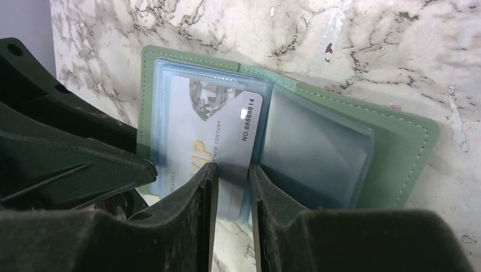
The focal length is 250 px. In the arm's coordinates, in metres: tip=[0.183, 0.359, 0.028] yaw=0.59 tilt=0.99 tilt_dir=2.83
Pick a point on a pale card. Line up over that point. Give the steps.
Pale card: at (199, 130)
Where the gripper would land: (233, 168)
Error right in the image ≈ -0.013 m
Error up in the image ≈ 0.023 m
Image right, in the arm's axes = (cos(yaw), sin(yaw)) = (cos(0.59), sin(0.59)) = (0.831, 0.556)
Image up, in the arm's axes = (-sin(yaw), cos(yaw)) = (-0.556, 0.831)
Move = error right * image right + error up * image up = -0.013 * (0.831, 0.556) + 0.023 * (-0.556, 0.831) = (-0.024, 0.012) m
Target = tip + move = (0.183, 0.359) + (-0.024, 0.012) = (0.159, 0.371) m
Distance to move = sqrt((-0.024)^2 + 0.012^2) = 0.027 m
Lined up before moving (within 0.02 m)? 0.027 >= 0.02, so no
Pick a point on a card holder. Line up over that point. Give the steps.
Card holder: at (396, 147)
Where the gripper would land: (233, 168)
Error right in the image ≈ 0.082 m
Error up in the image ≈ 0.021 m
Image right, in the arm's axes = (cos(yaw), sin(yaw)) = (cos(0.59), sin(0.59)) = (0.831, 0.556)
Image up, in the arm's axes = (-sin(yaw), cos(yaw)) = (-0.556, 0.831)
Move = error right * image right + error up * image up = 0.082 * (0.831, 0.556) + 0.021 * (-0.556, 0.831) = (0.056, 0.063) m
Target = tip + move = (0.183, 0.359) + (0.056, 0.063) = (0.239, 0.422) m
Distance to move = sqrt(0.056^2 + 0.063^2) = 0.084 m
Lined up before moving (within 0.02 m)? 0.084 >= 0.02, so no
